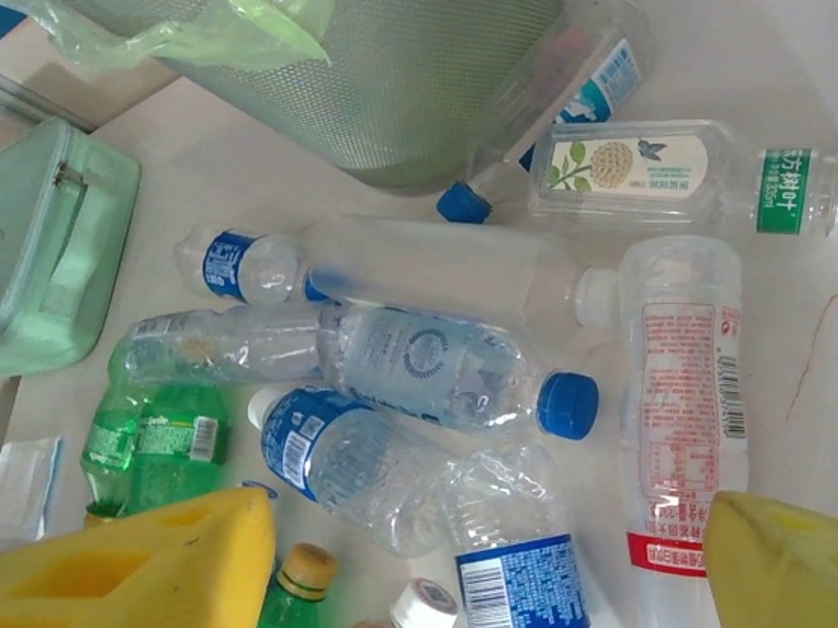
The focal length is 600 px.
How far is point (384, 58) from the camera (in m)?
0.30
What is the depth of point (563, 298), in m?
0.30
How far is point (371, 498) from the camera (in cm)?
30.7
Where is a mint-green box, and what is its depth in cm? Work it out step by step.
Location: (68, 186)
Edge pixels: (70, 126), (70, 362)
Size in the image = 362 − 126 = 236 px
True size ≈ 25.0 cm
Depth = focal length × true size ÷ size in the image = 600 × 25.0 ÷ 236 = 63.6 cm
